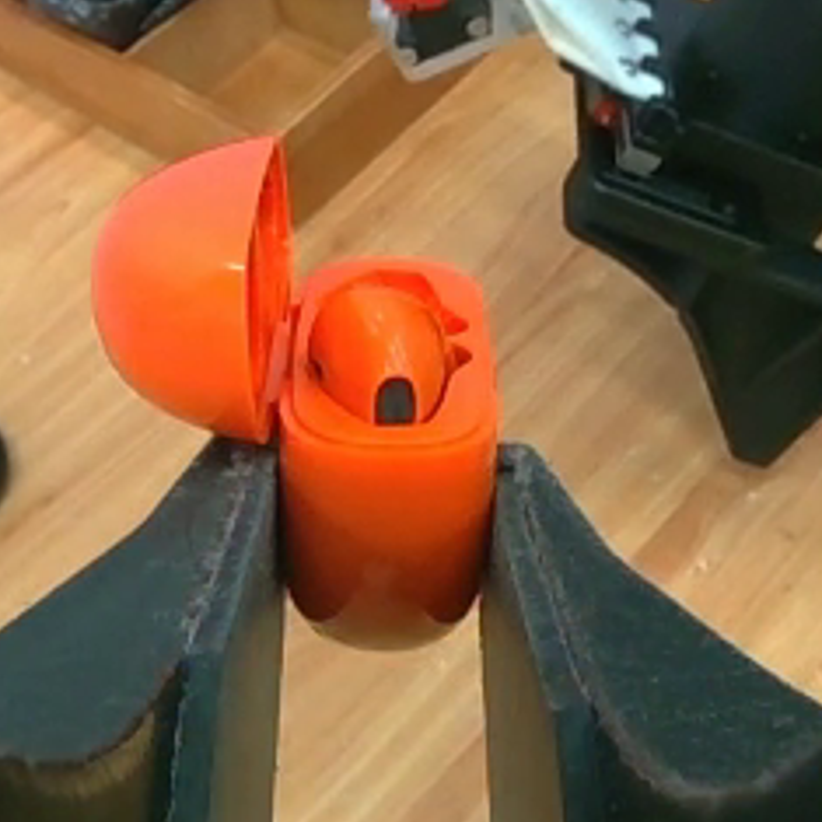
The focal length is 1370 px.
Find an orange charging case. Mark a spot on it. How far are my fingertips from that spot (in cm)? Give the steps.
Where the fingertips would meet: at (385, 459), depth: about 14.9 cm
Orange charging case: at (365, 379), depth: about 12.3 cm
Forward = object depth - fingertip depth = 12.3 - 14.9 = -2.6 cm
Right of the fingertips: about -0.2 cm
Down from the fingertips: about -1.0 cm
Distance = sqrt(forward^2 + right^2 + down^2) = sqrt((-2.6)^2 + (-0.2)^2 + (-1.0)^2) = 2.8 cm
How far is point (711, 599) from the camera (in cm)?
40.9
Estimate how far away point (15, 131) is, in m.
0.604
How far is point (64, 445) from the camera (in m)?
0.486
